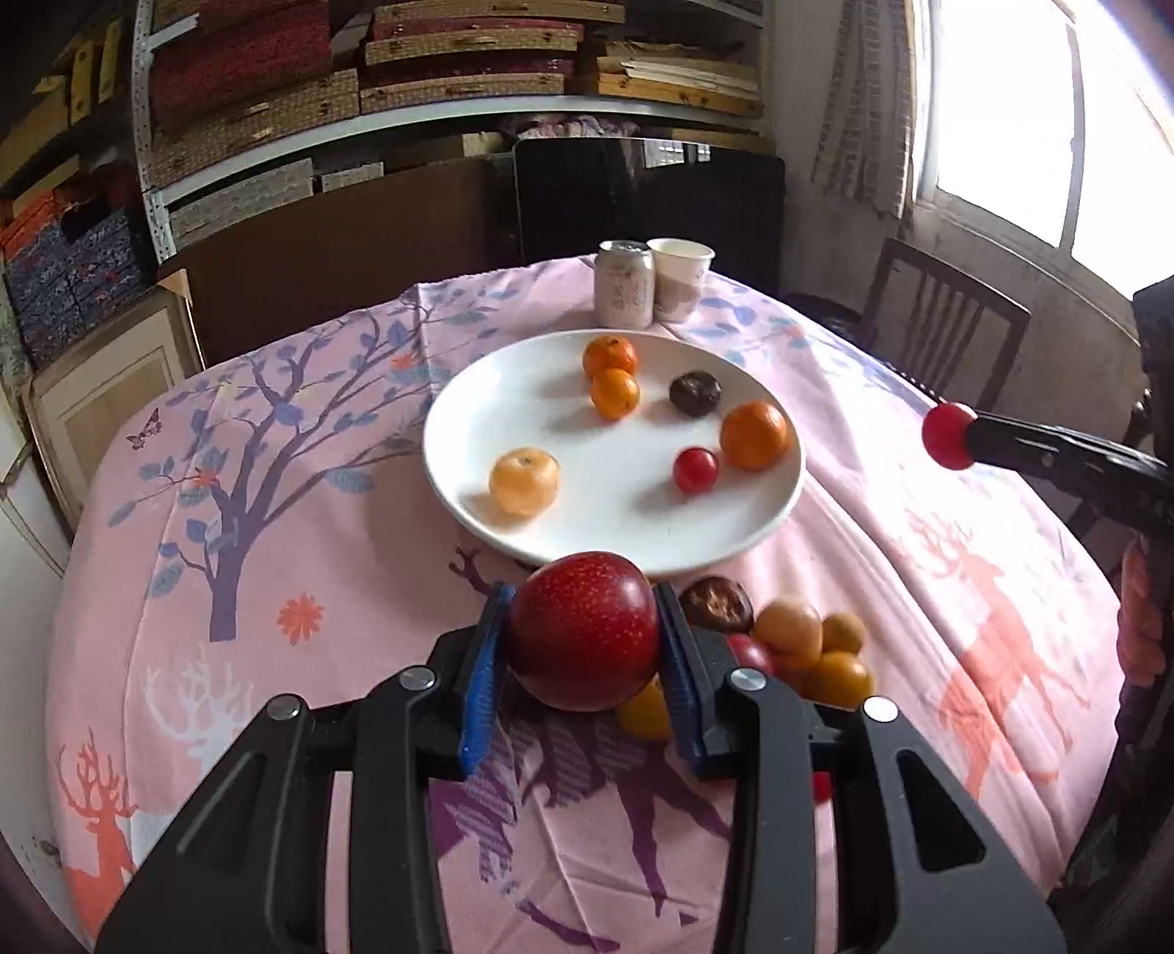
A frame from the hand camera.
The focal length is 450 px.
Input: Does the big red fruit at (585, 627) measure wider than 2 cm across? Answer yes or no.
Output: yes
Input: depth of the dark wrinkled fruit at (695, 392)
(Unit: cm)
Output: roughly 33.4 cm
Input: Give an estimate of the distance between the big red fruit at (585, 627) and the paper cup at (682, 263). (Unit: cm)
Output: roughly 43.3 cm
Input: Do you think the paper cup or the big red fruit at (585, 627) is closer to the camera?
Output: the big red fruit
